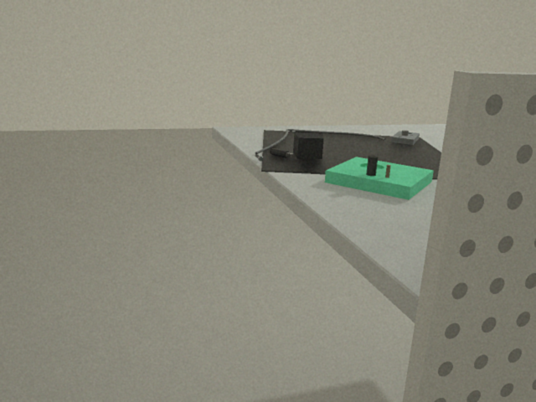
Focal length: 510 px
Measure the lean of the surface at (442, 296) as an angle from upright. 0°
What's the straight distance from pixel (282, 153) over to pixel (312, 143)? 5.8 cm
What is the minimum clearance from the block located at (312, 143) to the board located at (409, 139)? 22.6 cm
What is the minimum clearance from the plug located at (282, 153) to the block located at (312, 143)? 0.8 cm
